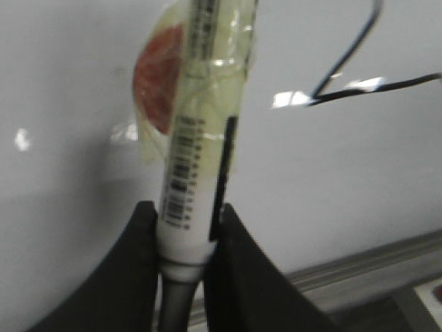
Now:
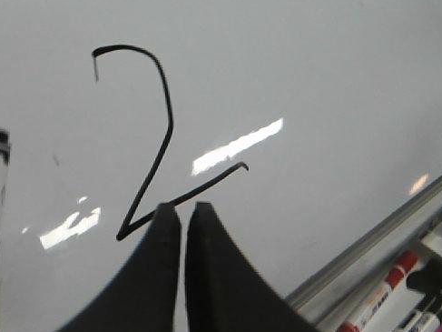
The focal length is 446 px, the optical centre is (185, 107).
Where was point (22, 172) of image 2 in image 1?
hidden
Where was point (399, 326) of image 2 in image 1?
out of view
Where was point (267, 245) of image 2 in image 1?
out of view
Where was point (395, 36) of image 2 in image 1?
out of view
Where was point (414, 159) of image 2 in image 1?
out of view
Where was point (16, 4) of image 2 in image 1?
out of view
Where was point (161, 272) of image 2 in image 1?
on the gripper
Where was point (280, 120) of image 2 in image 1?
out of view
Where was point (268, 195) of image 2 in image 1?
out of view
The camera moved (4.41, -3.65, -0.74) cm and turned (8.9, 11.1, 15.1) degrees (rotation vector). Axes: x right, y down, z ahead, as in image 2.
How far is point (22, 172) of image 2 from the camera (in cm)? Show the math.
In image 1: hidden, so can't triangulate
Depth ≈ 18.3 cm
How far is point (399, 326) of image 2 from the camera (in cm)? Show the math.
In image 1: out of view, so can't triangulate
Depth ≈ 40.4 cm
